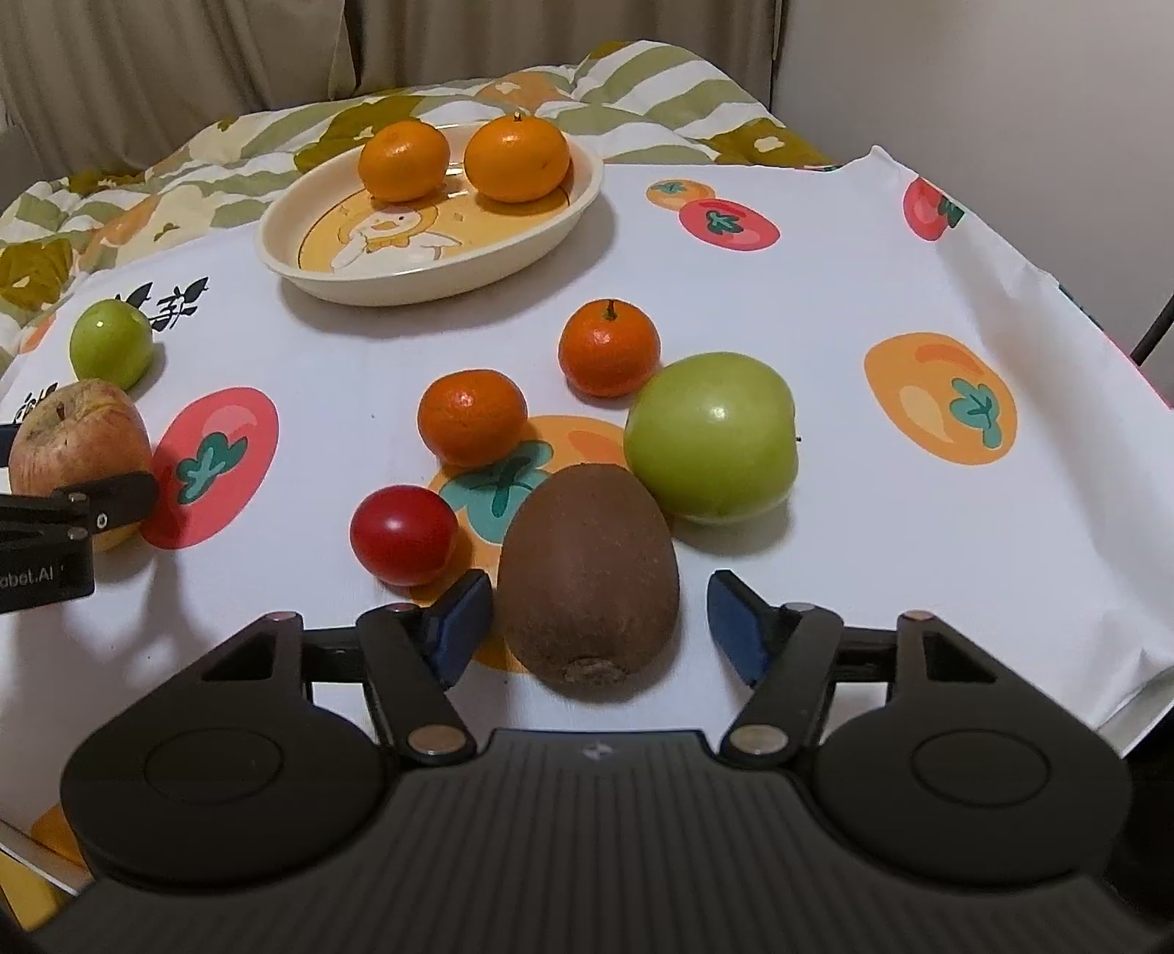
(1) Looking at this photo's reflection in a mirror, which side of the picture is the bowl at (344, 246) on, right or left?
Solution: right
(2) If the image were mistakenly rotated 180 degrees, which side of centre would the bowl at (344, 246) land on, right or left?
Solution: right
